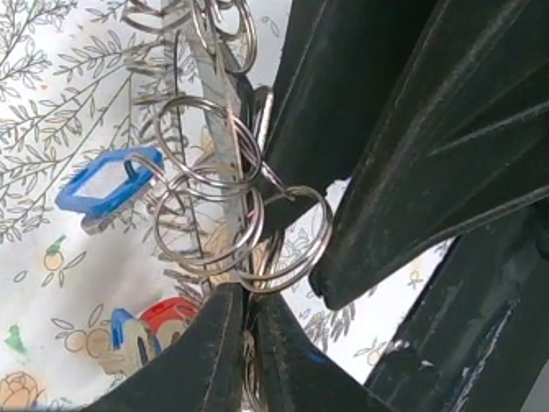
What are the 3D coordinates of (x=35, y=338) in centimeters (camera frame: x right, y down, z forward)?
(-10.0, 5.6, 26.5)

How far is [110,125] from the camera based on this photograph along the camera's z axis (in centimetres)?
27.7

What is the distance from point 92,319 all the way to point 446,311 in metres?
0.213

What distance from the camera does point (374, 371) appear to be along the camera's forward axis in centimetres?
36.1

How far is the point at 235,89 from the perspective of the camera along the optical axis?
0.516 feet

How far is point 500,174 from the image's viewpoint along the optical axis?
15.2cm

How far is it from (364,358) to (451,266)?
80mm

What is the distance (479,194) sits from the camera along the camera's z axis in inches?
5.88

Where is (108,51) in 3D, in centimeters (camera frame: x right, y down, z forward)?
(-7.1, -6.6, 27.5)

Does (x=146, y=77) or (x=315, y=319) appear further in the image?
(x=315, y=319)

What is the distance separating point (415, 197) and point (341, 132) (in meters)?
0.032

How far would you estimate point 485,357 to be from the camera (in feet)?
1.328

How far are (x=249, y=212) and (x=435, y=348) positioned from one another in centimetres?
26.9

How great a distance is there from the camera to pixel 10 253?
10.19 inches

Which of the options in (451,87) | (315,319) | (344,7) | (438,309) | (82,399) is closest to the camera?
(451,87)

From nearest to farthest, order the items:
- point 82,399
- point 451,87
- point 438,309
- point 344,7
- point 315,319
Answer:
point 451,87 → point 344,7 → point 82,399 → point 315,319 → point 438,309

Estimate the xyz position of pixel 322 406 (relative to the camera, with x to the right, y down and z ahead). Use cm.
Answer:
(0.6, 2.5, 8.1)

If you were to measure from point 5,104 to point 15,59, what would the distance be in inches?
0.72

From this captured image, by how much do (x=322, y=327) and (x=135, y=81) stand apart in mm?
157

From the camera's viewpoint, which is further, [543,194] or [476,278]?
[476,278]

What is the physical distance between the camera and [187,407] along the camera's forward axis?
80 mm

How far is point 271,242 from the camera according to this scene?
15.1 cm

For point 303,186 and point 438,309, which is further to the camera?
point 438,309
